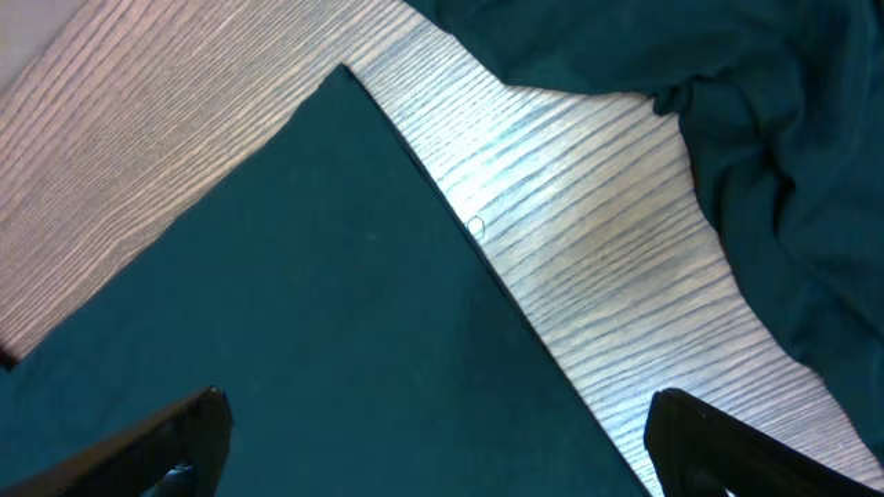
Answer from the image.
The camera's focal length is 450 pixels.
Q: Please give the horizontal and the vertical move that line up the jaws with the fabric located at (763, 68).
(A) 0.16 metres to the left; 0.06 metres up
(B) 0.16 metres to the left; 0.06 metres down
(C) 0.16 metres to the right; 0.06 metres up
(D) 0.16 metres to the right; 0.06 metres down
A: C
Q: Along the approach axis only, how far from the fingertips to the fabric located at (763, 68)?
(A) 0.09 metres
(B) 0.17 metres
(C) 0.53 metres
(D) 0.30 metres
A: B
